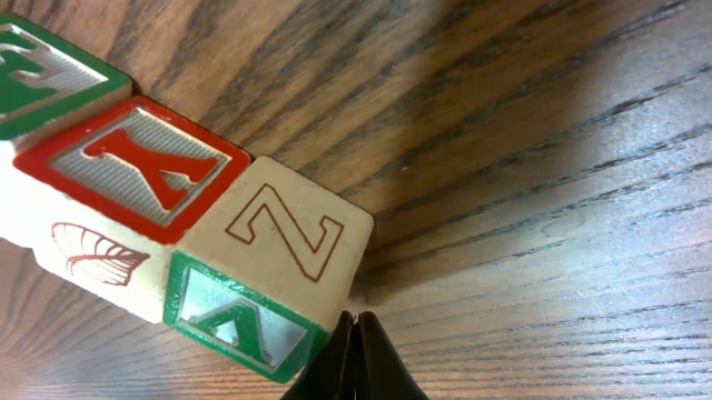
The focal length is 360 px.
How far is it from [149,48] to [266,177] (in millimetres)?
35

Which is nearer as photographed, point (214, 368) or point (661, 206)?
point (661, 206)

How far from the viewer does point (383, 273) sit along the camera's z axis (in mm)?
93

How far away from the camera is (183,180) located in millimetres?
70

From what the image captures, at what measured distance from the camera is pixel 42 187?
0.200 feet

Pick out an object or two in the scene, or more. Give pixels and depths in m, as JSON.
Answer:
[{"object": "red-framed wooden cube", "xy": [146, 167], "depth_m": 0.070}]

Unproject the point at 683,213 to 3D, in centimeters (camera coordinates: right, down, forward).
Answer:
(5.8, 0.3, 6.2)

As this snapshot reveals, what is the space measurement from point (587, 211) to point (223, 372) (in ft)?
0.528

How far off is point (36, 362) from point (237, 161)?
28.6 cm

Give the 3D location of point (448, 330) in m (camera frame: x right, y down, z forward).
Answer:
(0.026, 0.036, 0.099)

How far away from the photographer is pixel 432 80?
0.061 metres

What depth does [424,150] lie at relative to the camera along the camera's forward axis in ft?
0.226

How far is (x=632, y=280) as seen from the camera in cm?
7.3

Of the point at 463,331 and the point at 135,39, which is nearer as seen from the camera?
the point at 135,39

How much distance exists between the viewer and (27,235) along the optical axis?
7.2 centimetres

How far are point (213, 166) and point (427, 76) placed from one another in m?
0.046

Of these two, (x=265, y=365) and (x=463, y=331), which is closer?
(x=265, y=365)

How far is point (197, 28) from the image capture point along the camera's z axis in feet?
0.220
